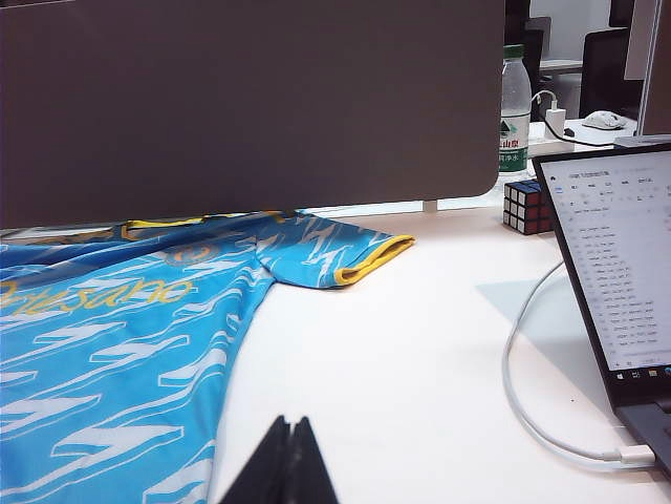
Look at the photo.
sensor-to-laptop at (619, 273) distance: 36.1 centimeters
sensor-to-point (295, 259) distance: 63.5 centimeters
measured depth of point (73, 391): 41.0 centimeters
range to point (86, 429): 36.4 centimeters
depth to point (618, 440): 31.7 centimeters
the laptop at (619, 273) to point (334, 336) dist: 24.6 centimeters
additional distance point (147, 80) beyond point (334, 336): 21.5 centimeters
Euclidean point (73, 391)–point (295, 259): 30.0 centimeters
